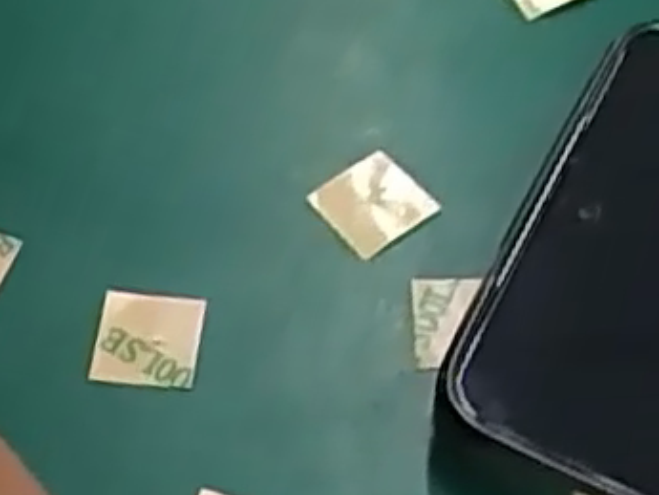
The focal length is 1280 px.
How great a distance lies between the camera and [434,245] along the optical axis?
0.196m

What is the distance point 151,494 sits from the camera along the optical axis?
0.569ft

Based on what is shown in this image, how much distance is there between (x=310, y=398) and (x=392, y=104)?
0.055 meters

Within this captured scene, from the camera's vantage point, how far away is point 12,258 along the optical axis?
0.196 meters

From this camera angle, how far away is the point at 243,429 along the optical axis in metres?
0.178

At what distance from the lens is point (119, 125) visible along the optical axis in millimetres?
211

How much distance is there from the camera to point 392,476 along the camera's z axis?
17.4 cm

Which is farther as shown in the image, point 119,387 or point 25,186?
point 25,186

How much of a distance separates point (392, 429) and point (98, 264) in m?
0.051

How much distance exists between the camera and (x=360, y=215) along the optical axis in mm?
197

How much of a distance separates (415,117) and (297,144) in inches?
0.78

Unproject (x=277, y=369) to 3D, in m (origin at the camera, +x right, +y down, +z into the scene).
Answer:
(-0.007, 0.018, 0.183)

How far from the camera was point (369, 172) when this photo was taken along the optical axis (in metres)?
0.202

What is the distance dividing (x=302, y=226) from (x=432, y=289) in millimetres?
23

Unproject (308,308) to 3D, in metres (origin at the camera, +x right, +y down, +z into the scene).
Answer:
(-0.003, 0.009, 0.188)

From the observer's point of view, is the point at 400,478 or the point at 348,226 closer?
the point at 400,478

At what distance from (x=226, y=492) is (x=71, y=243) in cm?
4.8

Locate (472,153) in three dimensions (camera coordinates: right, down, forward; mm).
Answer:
(23, -15, 210)

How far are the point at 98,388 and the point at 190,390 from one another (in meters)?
0.013

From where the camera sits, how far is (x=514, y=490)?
0.552ft
